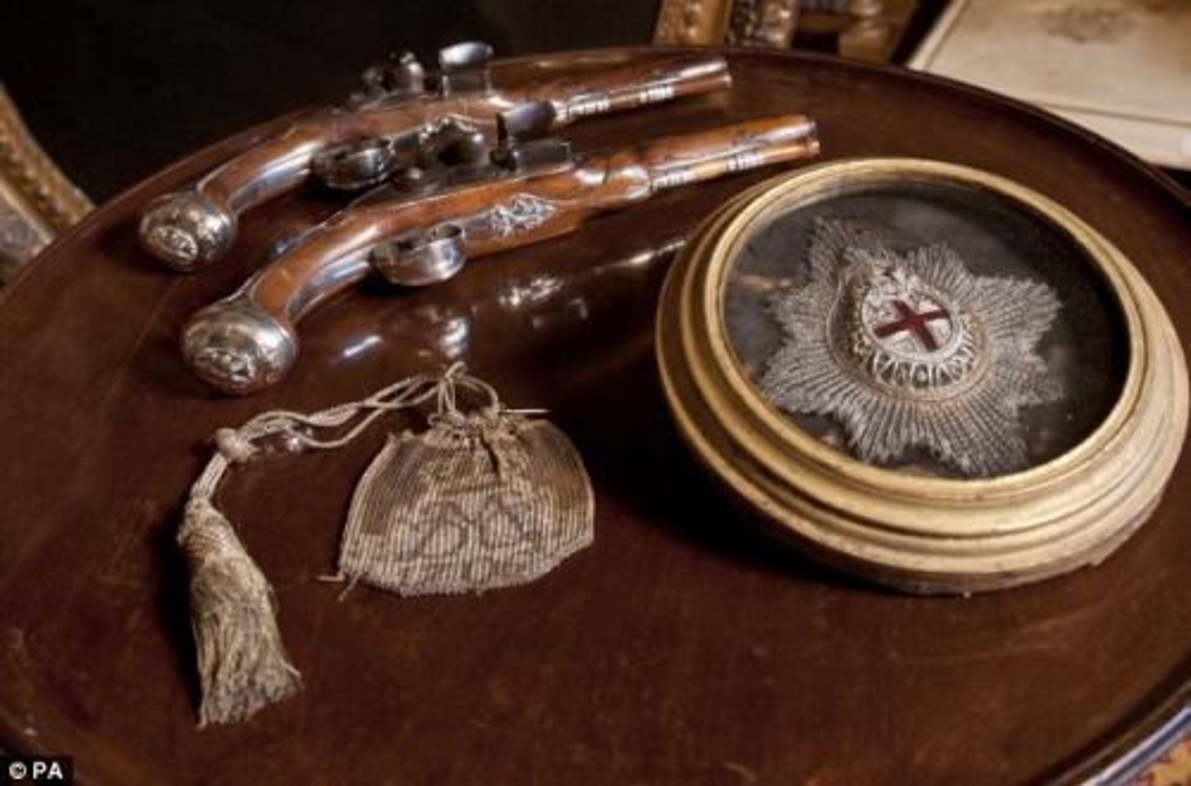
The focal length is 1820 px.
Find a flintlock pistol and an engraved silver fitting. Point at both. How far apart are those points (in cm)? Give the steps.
Flintlock pistol: pixel (458, 229), depth ≈ 81.4 cm
Engraved silver fitting: pixel (237, 346), depth ≈ 74.2 cm
Gap across the image ≈ 10.1 cm
Depth gap = 81.4 − 74.2 = 7.2 cm
Straight-line distance = √(gap across the image² + depth gap²) = √(10.1² + 7.2²) = 12.4 cm
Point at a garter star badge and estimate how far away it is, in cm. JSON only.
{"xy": [913, 353], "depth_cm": 71.7}
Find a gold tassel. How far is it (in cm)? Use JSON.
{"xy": [232, 622], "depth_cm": 66.9}
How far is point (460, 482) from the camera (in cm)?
72.8
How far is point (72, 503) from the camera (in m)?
0.735
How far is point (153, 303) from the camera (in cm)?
82.6
